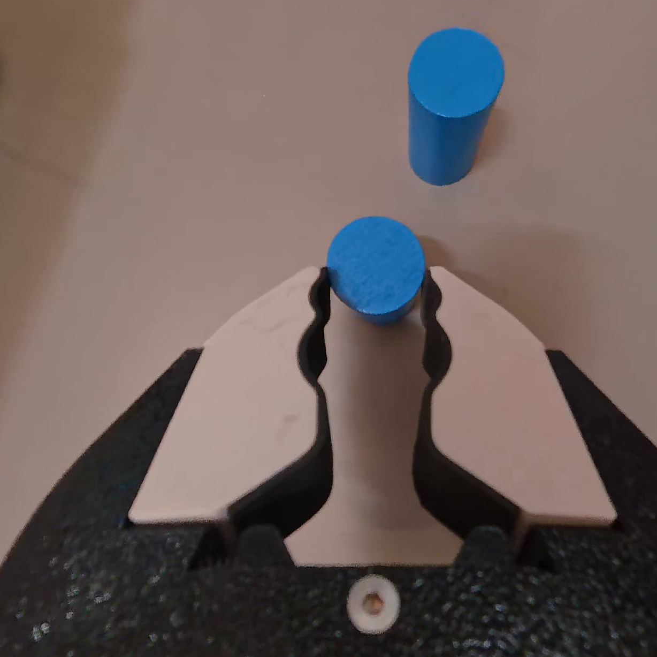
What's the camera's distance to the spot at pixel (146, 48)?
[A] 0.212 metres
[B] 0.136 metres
A
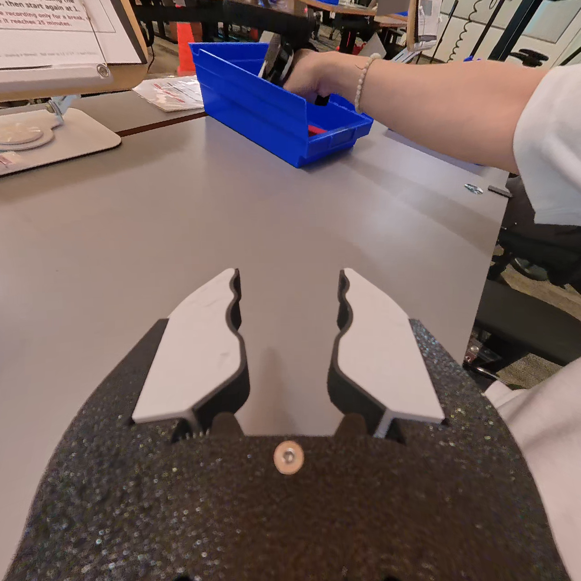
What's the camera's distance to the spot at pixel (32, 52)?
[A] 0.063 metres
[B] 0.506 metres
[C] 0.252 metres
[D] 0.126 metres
C
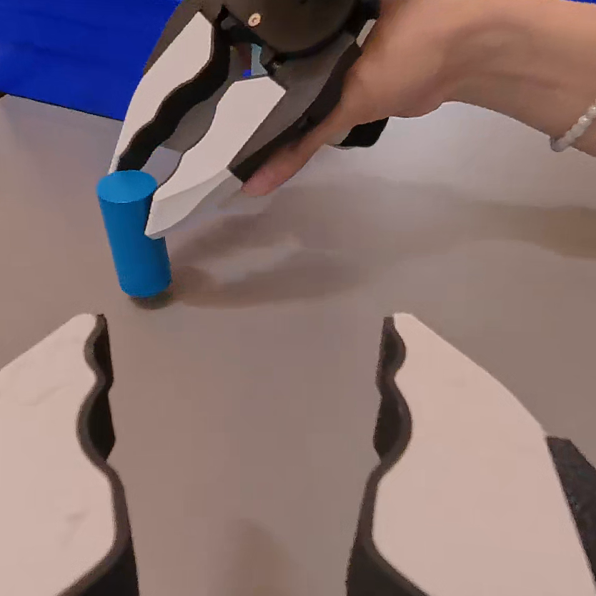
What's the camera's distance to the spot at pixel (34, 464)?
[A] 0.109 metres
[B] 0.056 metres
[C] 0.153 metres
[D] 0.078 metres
D
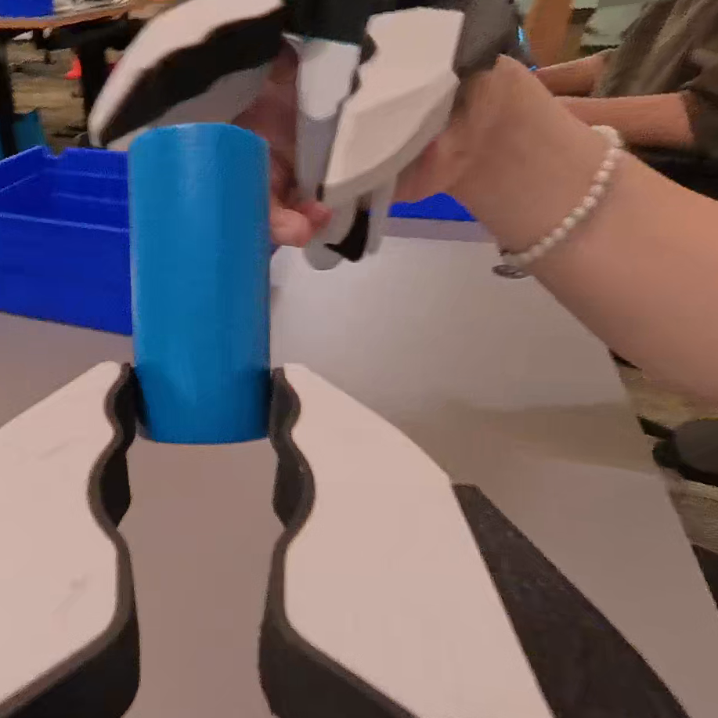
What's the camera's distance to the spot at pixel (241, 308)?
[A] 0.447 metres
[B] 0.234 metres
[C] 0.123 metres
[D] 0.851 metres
C
